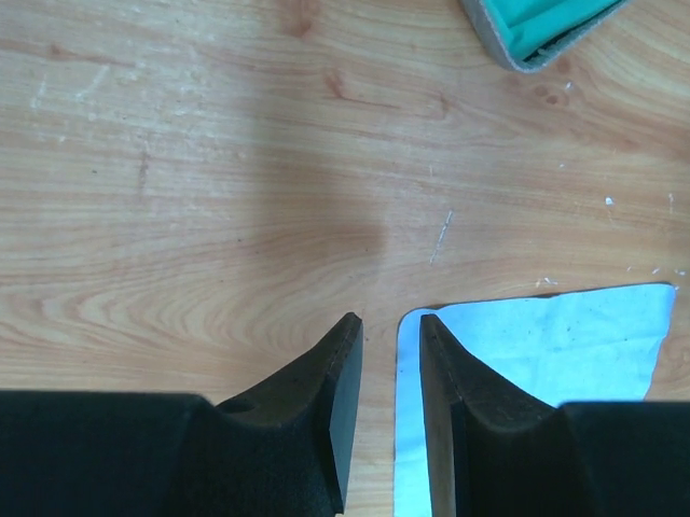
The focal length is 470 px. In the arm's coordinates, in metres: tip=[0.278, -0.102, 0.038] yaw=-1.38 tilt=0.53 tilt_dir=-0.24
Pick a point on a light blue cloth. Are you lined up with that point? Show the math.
Light blue cloth: at (570, 344)
Spot straight below the gripper: (372, 279)
Gap right in the picture: about 0.094 m
Gap up in the picture: about -0.043 m
Picture right, in the arm's axes = (cos(yaw), sin(yaw)) = (cos(-1.38), sin(-1.38)) = (0.190, -0.982)
Picture up, in the arm's axes = (-sin(yaw), cos(yaw)) = (0.982, 0.190)
Move = gap right * picture right + gap up * picture up = 0.094 * (0.190, -0.982) + (-0.043) * (0.982, 0.190) = (-0.024, -0.100) m
Goal = tip + move = (0.278, -0.102) + (-0.024, -0.100) = (0.254, -0.202) m
Distance to move = sqrt((-0.024)^2 + (-0.100)^2) = 0.103 m
Lined up (within 0.02 m)? 0.103 >= 0.02, so no
